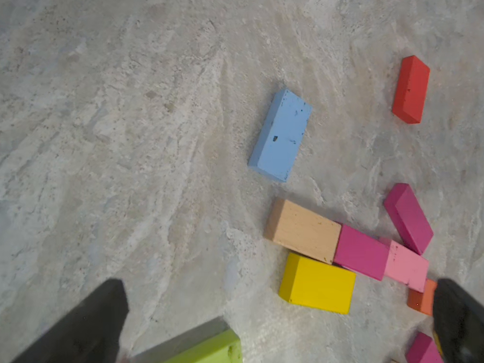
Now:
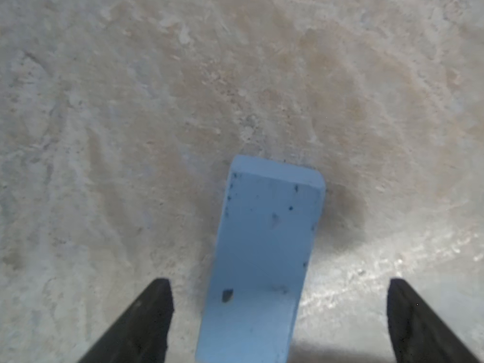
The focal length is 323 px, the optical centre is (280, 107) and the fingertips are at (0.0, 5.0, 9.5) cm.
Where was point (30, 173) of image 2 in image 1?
[193, 68]
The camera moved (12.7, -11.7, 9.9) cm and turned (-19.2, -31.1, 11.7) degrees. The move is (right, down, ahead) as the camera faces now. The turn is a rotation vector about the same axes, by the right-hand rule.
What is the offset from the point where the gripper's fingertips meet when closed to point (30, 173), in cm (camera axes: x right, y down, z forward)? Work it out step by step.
Match in image 1: (193, 68)
Lens distortion: small
Corrected for the turn = (193, 68) rotated by (19.2, 31.1, -11.7) degrees = (354, -51)
Shift in x = 354 - 30 = 324 px
Pixels from centre = 354 - 280 = 74 px
Depth = (focal length · move right - pixels from centre · move ahead) / shift = (323 · 12.7 - 74 · 9.9) / 324 = (4102.1 - 732.6) / 324 = 3369.5 / 324 = 10.4 cm
Right of the camera = (x - centre x) · depth / focal length = (30 - 280) · 10.4 / 323 = -8.0 cm
Down from the camera = (y - centre y) · depth / focal length = (173 - 107) · 10.4 / 323 = 2.1 cm
From the fingertips = (right, down, depth) - fingertips = (-8.0, 2.1, 10.4) - (0.0, 5.0, 9.5) = (-8.0, -2.9, 0.9) cm
Would the fingertips close on that exact spot? no
